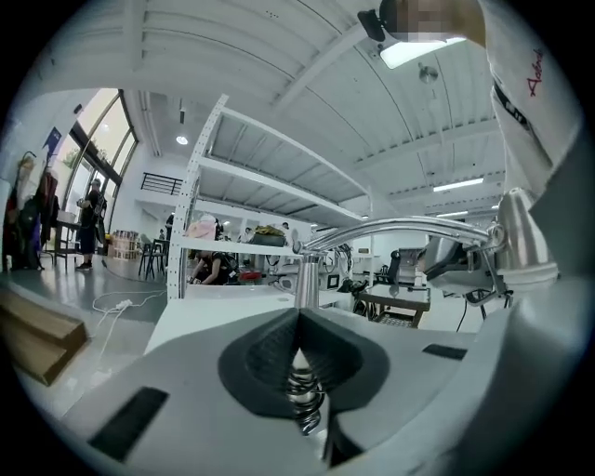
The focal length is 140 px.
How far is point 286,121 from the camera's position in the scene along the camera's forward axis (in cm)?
170.5

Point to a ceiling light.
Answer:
(423, 52)

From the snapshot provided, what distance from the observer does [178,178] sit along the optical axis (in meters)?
4.611

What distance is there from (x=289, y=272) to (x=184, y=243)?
828 millimetres

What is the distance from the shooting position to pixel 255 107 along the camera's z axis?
1.344 metres

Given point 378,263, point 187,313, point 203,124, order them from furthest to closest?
point 378,263
point 203,124
point 187,313

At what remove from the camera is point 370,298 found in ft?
3.700

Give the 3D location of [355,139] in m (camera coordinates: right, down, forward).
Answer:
(0.989, -1.595, 1.961)

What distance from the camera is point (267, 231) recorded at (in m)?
1.167

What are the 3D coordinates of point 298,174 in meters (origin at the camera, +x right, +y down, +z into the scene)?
(0.031, -0.669, 1.451)

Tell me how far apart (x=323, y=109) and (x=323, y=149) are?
2.585ft

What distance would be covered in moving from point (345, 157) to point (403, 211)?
3.610 metres

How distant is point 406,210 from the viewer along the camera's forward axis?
4.337m

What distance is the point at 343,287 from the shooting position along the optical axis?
1.362 metres

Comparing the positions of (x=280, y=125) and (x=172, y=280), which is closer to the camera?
(x=172, y=280)

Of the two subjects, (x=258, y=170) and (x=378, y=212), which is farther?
(x=378, y=212)

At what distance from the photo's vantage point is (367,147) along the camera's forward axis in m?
2.088

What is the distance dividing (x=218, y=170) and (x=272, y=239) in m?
0.671
